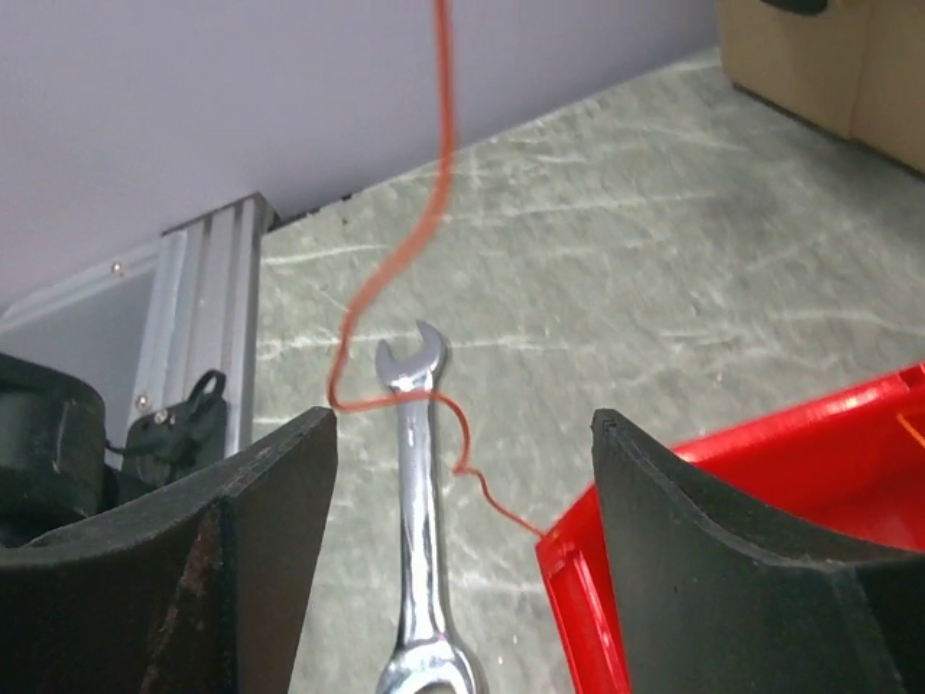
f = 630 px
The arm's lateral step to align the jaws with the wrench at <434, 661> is 1.7 cm left.
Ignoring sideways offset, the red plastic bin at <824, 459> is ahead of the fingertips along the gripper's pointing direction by 3.0 cm.
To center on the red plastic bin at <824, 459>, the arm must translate right.
